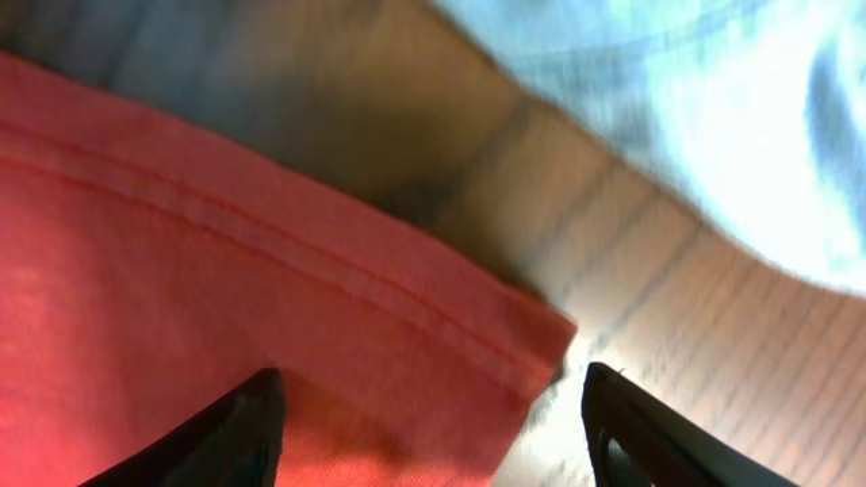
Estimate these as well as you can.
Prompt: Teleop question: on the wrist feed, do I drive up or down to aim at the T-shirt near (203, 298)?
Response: Shift up, then it points at the T-shirt near (203, 298).

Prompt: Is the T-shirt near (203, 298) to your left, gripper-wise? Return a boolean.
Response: True

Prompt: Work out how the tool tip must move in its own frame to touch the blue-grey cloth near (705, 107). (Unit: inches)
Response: Head 2.0 inches to the right, 2.4 inches up and 0.4 inches forward.

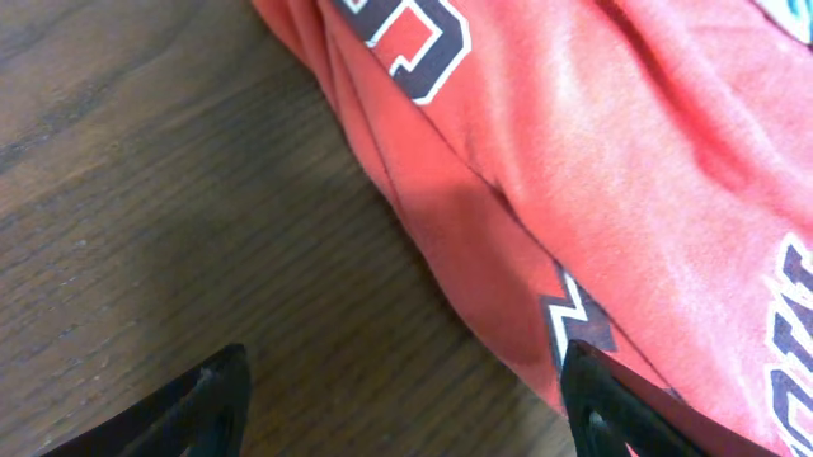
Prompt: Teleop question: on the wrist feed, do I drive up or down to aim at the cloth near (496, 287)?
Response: Shift up, then it points at the cloth near (496, 287).

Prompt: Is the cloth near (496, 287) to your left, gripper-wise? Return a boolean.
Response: False

